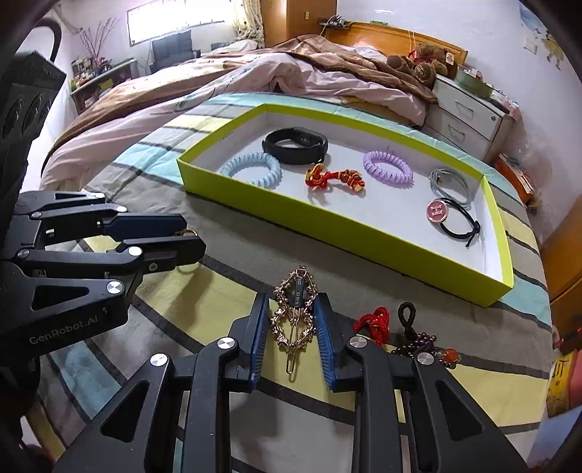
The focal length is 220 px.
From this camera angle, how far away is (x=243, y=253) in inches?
5.83

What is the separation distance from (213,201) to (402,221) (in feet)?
0.514

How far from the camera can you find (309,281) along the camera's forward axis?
133 mm

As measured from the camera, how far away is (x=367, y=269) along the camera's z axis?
0.464ft

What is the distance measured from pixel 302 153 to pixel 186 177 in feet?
0.344

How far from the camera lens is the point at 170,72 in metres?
0.993

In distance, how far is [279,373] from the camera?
0.105 m

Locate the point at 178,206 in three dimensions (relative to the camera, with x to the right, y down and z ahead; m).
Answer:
(-0.095, -0.033, 0.173)

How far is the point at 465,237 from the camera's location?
6.08 inches

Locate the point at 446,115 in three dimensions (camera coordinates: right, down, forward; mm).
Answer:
(779, -637, 761)

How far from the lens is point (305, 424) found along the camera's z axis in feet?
0.285

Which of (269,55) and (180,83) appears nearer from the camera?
(269,55)

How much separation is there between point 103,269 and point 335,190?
6.81 inches

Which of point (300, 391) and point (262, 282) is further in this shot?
point (262, 282)

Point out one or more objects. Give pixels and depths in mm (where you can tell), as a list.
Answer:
- dark bead strand [418,342]
- gold hair clip [295,316]: 121 mm

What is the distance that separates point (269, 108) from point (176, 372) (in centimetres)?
28.1

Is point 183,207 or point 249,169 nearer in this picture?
point 183,207

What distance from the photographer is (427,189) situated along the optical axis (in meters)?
0.193
